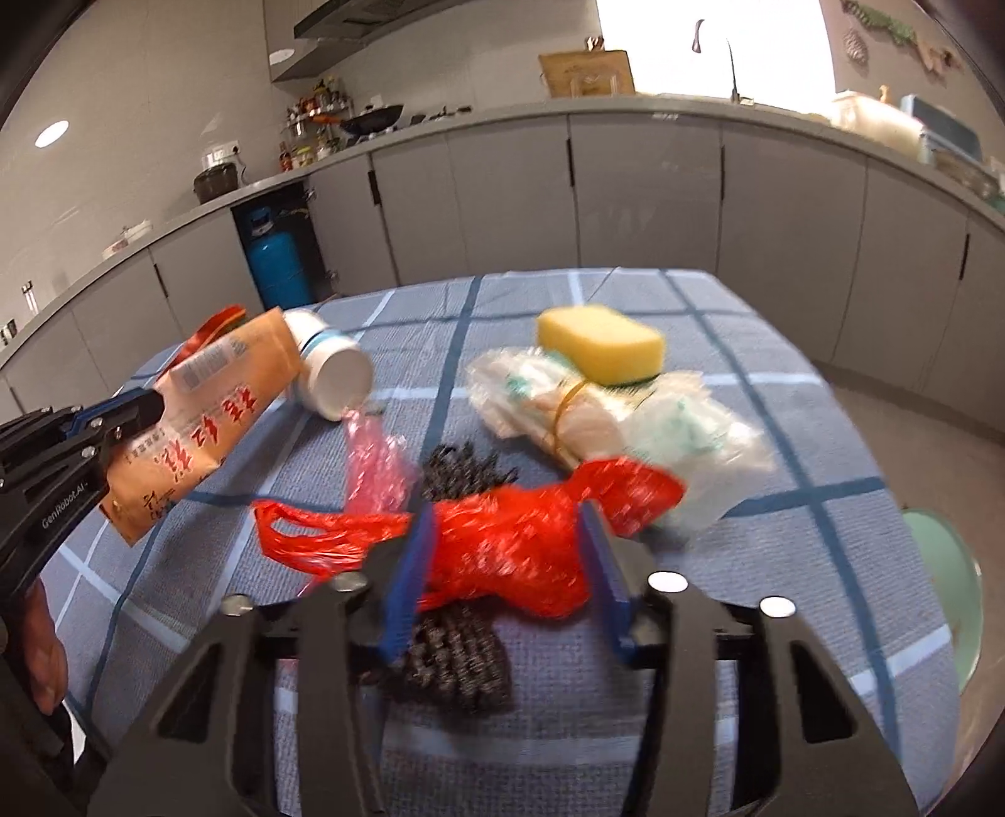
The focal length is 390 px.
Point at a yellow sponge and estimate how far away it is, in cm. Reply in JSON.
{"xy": [600, 343], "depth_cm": 19.4}
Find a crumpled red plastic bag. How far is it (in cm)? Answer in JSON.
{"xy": [516, 535], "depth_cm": 11.7}
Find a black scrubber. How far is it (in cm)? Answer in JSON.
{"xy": [459, 654], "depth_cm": 10.1}
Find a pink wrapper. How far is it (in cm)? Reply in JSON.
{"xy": [377, 466], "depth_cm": 16.0}
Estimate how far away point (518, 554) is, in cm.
11.5
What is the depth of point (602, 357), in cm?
19.3
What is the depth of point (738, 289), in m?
0.92
